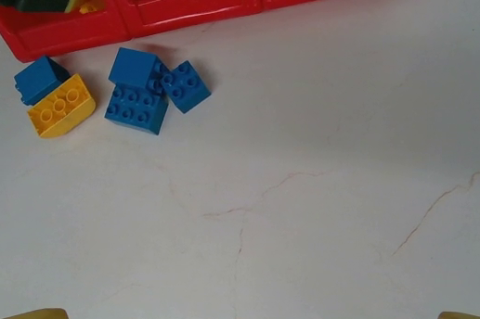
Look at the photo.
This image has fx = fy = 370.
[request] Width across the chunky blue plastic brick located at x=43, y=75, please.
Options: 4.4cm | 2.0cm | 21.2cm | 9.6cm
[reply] 4.4cm
